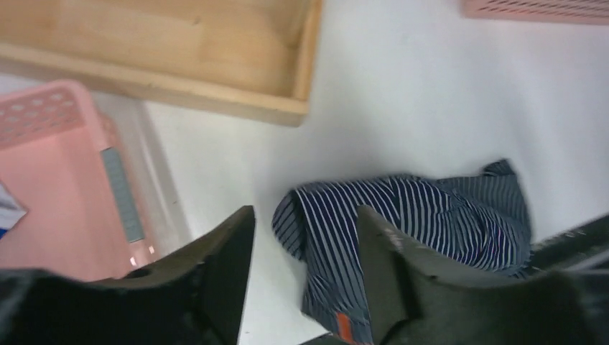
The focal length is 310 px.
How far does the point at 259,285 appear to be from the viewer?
1.112ft

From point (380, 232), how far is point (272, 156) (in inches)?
10.27

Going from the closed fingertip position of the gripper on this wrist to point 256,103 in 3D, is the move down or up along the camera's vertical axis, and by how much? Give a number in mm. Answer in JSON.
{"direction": "up", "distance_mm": 87}

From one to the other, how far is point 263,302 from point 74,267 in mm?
194

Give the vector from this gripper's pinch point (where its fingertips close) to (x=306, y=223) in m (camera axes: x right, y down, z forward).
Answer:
(-0.001, 0.032, 0.162)

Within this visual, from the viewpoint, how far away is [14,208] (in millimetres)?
301

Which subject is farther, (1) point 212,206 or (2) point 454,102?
(2) point 454,102

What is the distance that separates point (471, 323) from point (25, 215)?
0.40m

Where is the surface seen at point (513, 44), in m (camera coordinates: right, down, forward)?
(0.287, -0.180, 0.431)

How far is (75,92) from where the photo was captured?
0.820 ft

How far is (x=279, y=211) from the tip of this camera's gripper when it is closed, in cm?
19.0

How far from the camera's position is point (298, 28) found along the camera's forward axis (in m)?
0.35

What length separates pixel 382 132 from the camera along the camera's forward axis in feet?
1.25

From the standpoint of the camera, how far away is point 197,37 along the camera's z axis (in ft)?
1.15

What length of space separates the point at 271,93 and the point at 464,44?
27.2cm

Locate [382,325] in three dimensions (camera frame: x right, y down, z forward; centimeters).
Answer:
(2.4, 5.1, 10.3)

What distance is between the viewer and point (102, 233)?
0.32 meters

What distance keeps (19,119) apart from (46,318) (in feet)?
1.08

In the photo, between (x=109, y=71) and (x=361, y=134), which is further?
(x=361, y=134)

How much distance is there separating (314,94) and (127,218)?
23.7 centimetres

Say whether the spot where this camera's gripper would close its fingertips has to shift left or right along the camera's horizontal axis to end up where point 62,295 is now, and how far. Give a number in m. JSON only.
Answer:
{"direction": "left", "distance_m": 0.029}

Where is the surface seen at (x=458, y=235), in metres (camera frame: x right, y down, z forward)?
(0.160, 0.066, 0.331)

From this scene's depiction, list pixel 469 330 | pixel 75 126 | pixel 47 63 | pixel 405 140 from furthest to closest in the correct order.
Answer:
pixel 405 140
pixel 75 126
pixel 47 63
pixel 469 330

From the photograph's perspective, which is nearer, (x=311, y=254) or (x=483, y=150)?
(x=311, y=254)

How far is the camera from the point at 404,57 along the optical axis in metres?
0.40

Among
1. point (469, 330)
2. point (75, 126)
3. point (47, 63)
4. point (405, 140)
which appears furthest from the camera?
point (405, 140)

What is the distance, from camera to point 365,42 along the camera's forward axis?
0.39 m
